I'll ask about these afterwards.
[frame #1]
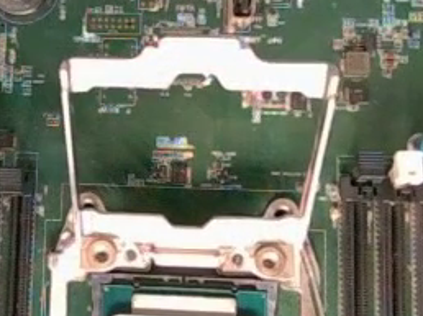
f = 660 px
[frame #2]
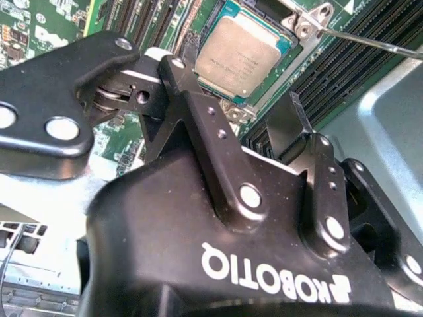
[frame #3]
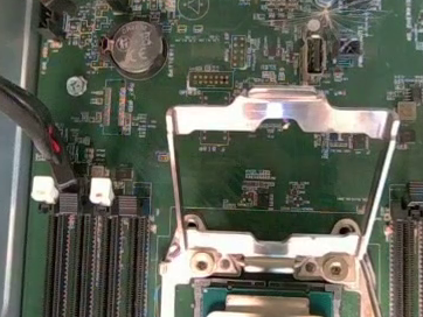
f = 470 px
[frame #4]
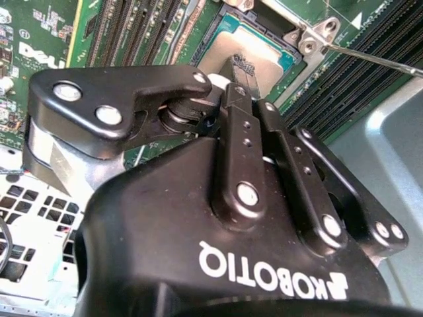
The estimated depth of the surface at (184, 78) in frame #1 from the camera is 193 mm.
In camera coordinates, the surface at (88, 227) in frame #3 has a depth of 169 mm.
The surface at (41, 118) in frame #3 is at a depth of 140 mm.
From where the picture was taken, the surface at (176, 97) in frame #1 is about 192 mm away.
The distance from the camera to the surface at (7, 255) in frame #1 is 185 mm.
